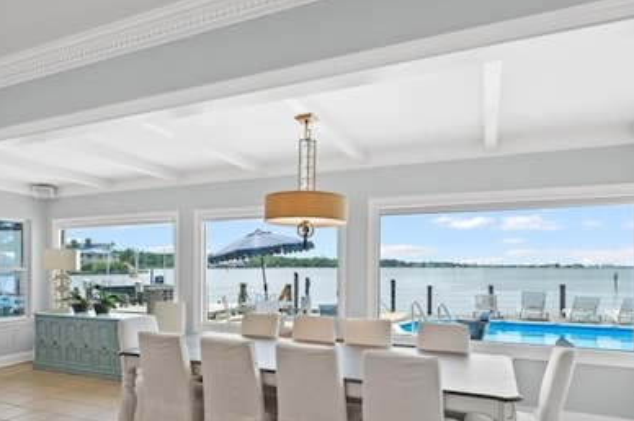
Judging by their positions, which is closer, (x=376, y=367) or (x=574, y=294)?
(x=376, y=367)

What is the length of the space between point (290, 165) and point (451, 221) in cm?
191

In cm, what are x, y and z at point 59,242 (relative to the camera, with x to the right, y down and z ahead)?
(-401, 53, 661)

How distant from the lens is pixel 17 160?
474cm

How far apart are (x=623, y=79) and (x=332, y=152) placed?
2601 mm

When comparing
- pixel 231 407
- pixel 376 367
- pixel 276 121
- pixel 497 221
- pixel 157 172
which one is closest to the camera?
pixel 376 367

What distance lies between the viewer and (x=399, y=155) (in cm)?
468

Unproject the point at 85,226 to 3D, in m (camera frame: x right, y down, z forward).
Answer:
(-3.48, 0.27, 6.43)

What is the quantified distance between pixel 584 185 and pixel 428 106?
171 cm

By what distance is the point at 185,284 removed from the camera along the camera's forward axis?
5670 millimetres

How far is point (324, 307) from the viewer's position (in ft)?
16.3

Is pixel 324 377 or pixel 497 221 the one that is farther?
pixel 497 221

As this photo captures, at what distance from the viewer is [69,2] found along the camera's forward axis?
2.10 metres

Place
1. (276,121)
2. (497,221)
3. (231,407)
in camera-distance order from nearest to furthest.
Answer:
1. (231,407)
2. (276,121)
3. (497,221)

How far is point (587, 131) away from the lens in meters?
3.99

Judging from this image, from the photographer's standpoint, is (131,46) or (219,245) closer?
(131,46)

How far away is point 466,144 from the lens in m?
4.40

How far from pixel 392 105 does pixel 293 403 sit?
231 centimetres

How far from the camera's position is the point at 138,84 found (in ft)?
7.50

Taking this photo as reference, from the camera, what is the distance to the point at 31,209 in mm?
6534

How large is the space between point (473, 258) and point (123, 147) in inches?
150

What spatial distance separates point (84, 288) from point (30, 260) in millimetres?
883

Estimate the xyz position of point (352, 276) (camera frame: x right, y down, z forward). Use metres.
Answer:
(0.38, 0.76, 4.76)
